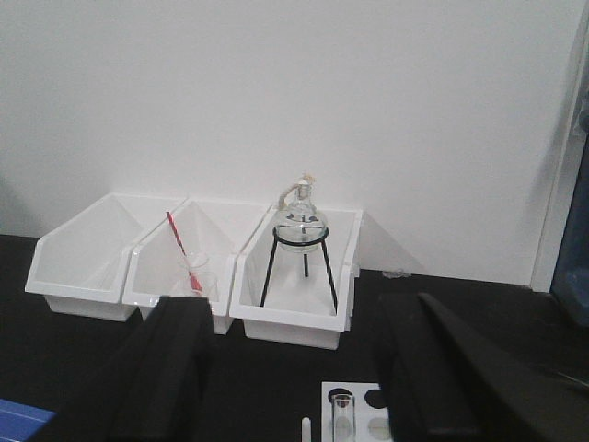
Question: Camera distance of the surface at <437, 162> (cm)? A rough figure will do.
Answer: 69 cm

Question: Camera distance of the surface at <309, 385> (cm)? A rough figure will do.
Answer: 56 cm

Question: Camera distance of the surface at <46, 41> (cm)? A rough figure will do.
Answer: 75 cm

